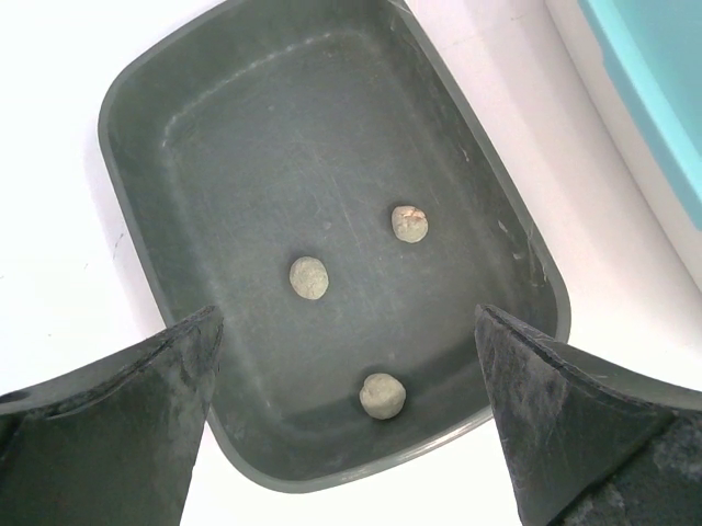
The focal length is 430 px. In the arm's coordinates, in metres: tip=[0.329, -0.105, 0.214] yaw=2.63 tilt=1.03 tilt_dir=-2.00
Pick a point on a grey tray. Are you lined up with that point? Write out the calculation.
Grey tray: at (267, 136)
Where the gripper would land if lowered straight down: (384, 322)
Gap right in the image ≈ -0.099 m
Gap up in the image ≈ 0.161 m
Image right, in the arm's axes = (cos(yaw), sin(yaw)) = (cos(2.63), sin(2.63)) = (-0.872, 0.490)
Image up, in the arm's axes = (-sin(yaw), cos(yaw)) = (-0.490, -0.872)
Move = gap right · image right + gap up · image up = -0.099 · (-0.872, 0.490) + 0.161 · (-0.490, -0.872) = (0.007, -0.189) m
New position = tip + move = (0.329, -0.105) + (0.007, -0.189) = (0.336, -0.294) m
Length of the move = √(0.007² + (-0.189)²) = 0.189 m
Lined up (within 0.02 m)? 0.189 ≥ 0.02, so no
